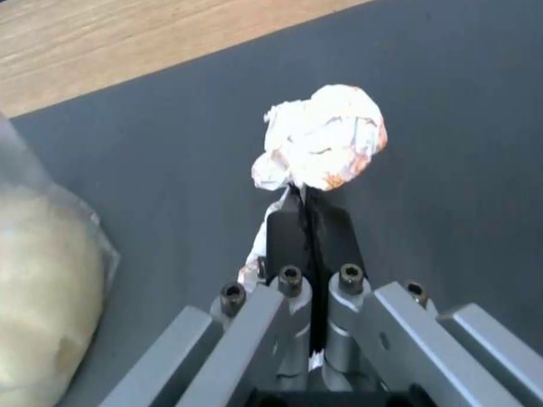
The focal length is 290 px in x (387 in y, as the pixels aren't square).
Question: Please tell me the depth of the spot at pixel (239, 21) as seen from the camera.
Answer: Around 0.190 meters

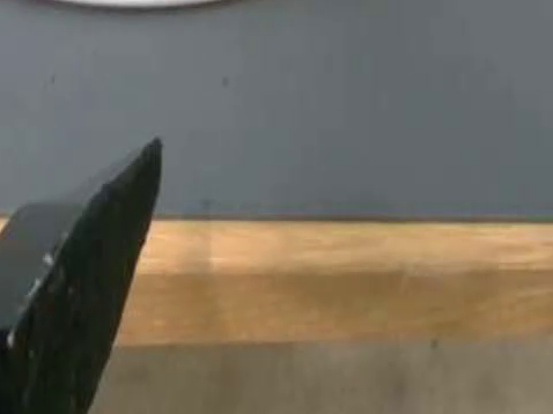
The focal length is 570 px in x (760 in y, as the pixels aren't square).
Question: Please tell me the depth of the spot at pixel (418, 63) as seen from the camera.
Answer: Around 0.208 meters

